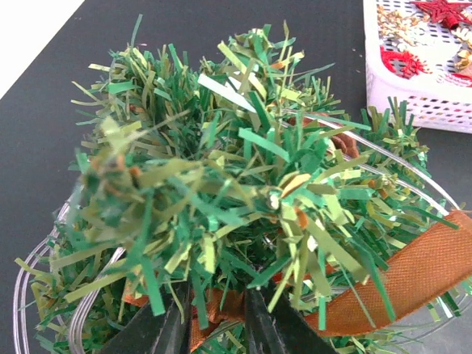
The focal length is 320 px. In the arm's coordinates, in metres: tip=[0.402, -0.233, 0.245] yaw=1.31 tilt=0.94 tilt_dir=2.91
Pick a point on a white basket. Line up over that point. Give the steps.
White basket: pixel (438, 105)
Going straight down, the gripper lands at: (219, 285)
Gap right in the image ≈ 0.218 m
Gap up in the image ≈ 0.203 m
Image right, in the arm's axes = (cos(yaw), sin(yaw)) = (cos(1.31), sin(1.31)) = (0.258, 0.966)
Image up, in the arm's axes = (-sin(yaw), cos(yaw)) = (-0.966, 0.258)
Move = gap right × image right + gap up × image up = 0.218 × (0.258, 0.966) + 0.203 × (-0.966, 0.258) = (-0.140, 0.263) m
Goal = tip + move = (0.402, -0.233) + (-0.140, 0.263) = (0.262, 0.030) m
Distance to move = √((-0.140)² + 0.263²) = 0.298 m
Already lined up (within 0.02 m)? 0.298 ≥ 0.02, so no
